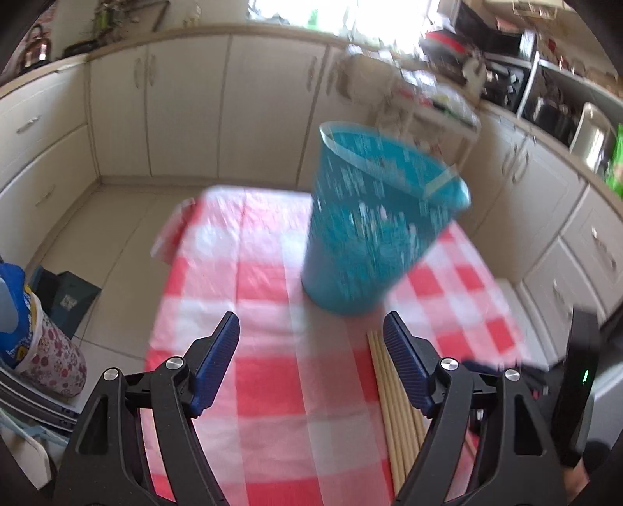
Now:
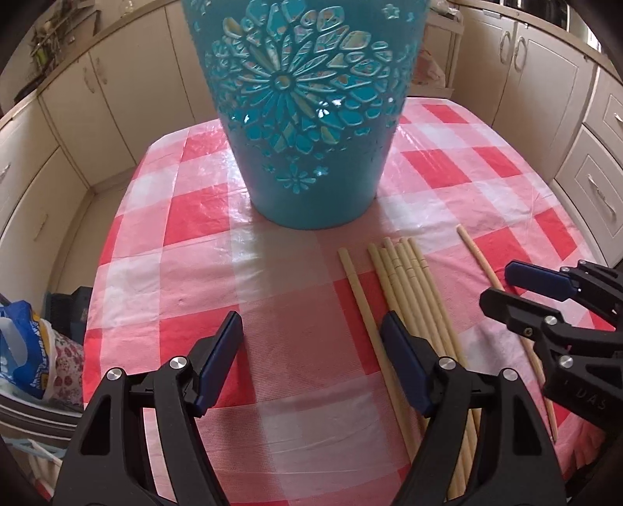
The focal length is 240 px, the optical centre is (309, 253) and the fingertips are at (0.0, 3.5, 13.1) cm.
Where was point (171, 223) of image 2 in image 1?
[239, 283]
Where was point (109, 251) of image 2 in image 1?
[178, 286]
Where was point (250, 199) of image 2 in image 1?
[302, 282]
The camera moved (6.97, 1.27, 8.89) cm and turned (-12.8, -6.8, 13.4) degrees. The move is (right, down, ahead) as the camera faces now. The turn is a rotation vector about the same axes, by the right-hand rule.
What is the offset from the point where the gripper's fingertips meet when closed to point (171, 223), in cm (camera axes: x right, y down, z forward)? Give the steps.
In image 1: (239, 283)
Lens distortion: too large to triangulate
Depth by eye ~ 16.9 cm
Right of the camera ~ -11.1 cm
Down from the camera ~ -2.4 cm
From the fingertips = (right, down, depth) - fingertips = (-11.1, -2.4, 16.9) - (0.0, 3.5, 13.1) = (-11.1, -5.9, 3.8) cm
Between the fingers? no
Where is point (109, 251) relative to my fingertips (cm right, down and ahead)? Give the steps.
In image 1: (178, 286)
Lens distortion: too large to triangulate
Depth by eye ~ 15.5 cm
Right of the camera ~ -17.5 cm
Down from the camera ~ -0.2 cm
From the fingertips = (right, down, depth) - fingertips = (-17.5, -0.2, 15.5) - (0.0, 3.5, 13.1) = (-17.5, -3.7, 2.4) cm
Between the fingers? no
